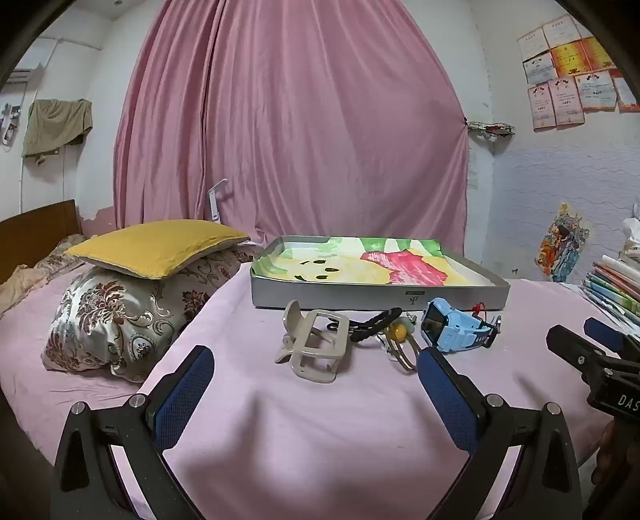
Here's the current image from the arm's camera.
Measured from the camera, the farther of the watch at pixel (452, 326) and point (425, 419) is the watch at pixel (452, 326).
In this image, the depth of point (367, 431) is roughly 0.128 m.
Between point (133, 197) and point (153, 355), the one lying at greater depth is point (133, 197).
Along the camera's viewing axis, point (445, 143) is 1.156 m out.
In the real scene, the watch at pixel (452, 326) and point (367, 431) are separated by 0.116 m, point to point.
